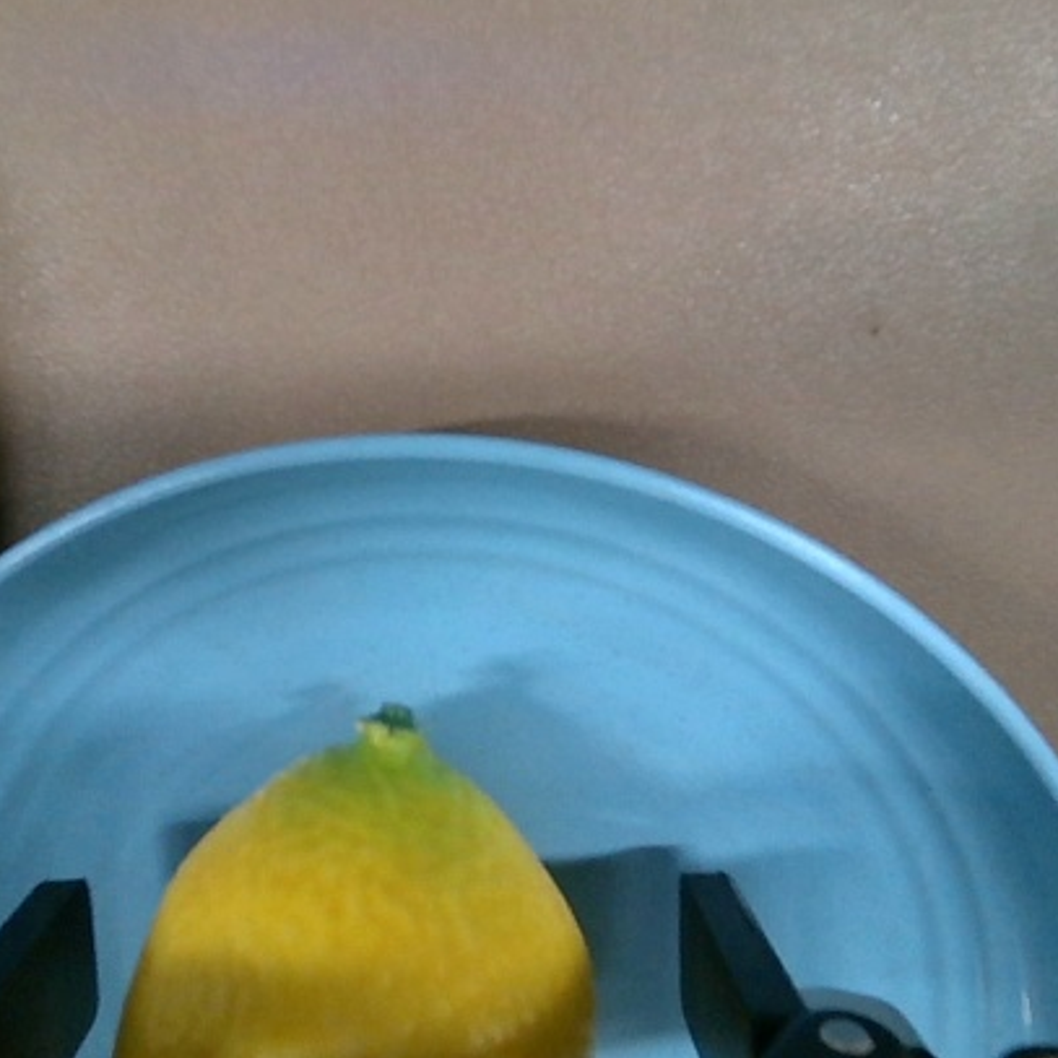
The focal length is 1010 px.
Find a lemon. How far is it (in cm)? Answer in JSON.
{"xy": [354, 963], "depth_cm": 11.1}
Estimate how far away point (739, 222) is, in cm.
14.0
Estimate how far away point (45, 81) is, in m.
0.14
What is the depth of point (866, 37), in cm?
13.4
